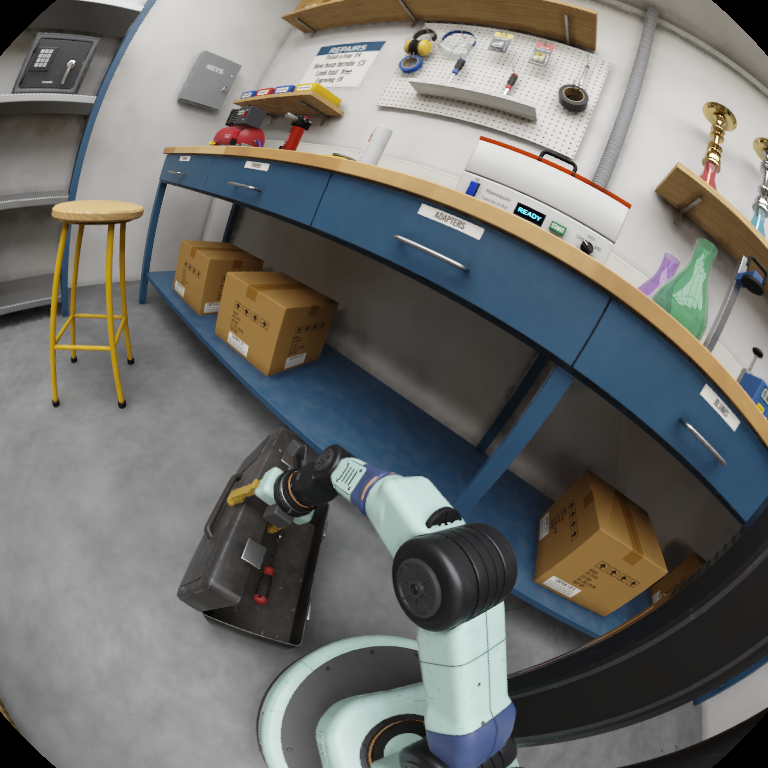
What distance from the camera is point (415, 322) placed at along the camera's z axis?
1209 mm

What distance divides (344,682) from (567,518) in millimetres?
738

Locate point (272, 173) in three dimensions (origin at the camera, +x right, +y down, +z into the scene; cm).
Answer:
(-30.1, -56.8, 64.6)

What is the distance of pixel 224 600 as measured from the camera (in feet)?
1.013

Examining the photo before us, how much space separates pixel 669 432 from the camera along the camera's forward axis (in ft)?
1.205

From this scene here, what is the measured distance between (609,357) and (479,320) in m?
0.702

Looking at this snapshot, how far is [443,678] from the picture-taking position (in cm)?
13.8

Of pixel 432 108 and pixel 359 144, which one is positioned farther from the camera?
pixel 359 144

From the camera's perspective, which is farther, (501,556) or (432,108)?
(432,108)

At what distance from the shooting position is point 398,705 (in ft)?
0.728

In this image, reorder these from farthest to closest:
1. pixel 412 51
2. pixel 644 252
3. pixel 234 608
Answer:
pixel 412 51 → pixel 644 252 → pixel 234 608

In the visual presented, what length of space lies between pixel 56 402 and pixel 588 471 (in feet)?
5.857

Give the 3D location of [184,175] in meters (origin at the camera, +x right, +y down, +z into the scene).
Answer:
(-0.833, -0.870, 0.865)

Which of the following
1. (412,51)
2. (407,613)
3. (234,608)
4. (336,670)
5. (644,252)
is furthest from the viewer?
(412,51)

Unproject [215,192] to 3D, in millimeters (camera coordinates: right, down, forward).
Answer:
(-570, -648, 777)

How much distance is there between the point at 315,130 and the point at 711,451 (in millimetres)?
1941

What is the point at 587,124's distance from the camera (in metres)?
0.638

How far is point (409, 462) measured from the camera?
930 mm

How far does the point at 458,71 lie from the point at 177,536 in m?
1.859

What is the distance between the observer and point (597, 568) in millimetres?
566

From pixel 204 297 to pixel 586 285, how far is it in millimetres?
1320

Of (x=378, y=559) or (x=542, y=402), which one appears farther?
(x=378, y=559)

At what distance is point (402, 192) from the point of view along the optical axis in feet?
1.730
